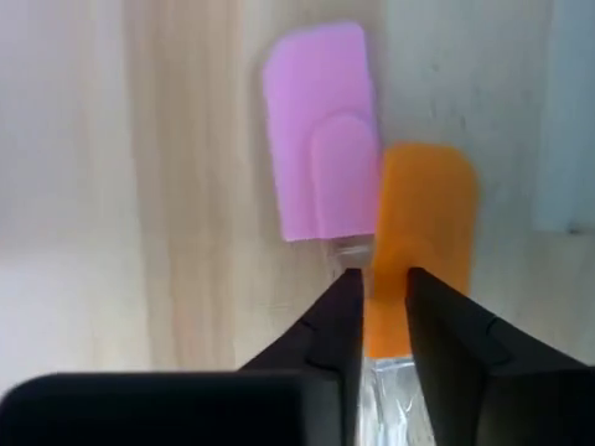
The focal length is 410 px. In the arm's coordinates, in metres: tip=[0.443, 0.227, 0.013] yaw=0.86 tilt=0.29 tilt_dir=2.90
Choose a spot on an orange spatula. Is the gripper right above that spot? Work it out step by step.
Orange spatula: at (419, 236)
Spot straight below the gripper: (392, 289)
Offset right in the picture ≈ 0.007 m
Offset up in the picture ≈ 0.015 m
Picture right, in the arm's axes = (cos(yaw), sin(yaw)) = (cos(0.86), sin(0.86)) = (0.652, 0.758)
Picture up, in the arm's axes = (-sin(yaw), cos(yaw)) = (-0.758, 0.652)
Move = offset right * picture right + offset up * picture up = 0.007 * (0.652, 0.758) + 0.015 * (-0.758, 0.652) = (-0.007, 0.015) m
Goal = tip + move = (0.443, 0.227) + (-0.007, 0.015) = (0.436, 0.242) m
Distance to move = sqrt((-0.007)^2 + 0.015^2) = 0.017 m
Lined up (within 0.02 m)? 0.017 < 0.02, so yes
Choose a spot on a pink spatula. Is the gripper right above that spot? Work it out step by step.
Pink spatula: at (320, 129)
Spot straight below the gripper: (392, 289)
Offset right in the picture ≈ -0.020 m
Offset up in the picture ≈ 0.043 m
Picture right, in the arm's axes = (cos(yaw), sin(yaw)) = (cos(0.86), sin(0.86)) = (0.652, 0.758)
Picture up, in the arm's axes = (-sin(yaw), cos(yaw)) = (-0.758, 0.652)
Move = offset right * picture right + offset up * picture up = -0.020 * (0.652, 0.758) + 0.043 * (-0.758, 0.652) = (-0.046, 0.013) m
Goal = tip + move = (0.443, 0.227) + (-0.046, 0.013) = (0.397, 0.240) m
Distance to move = sqrt((-0.046)^2 + 0.013^2) = 0.048 m
Lined up (within 0.02 m)? 0.048 >= 0.02, so no
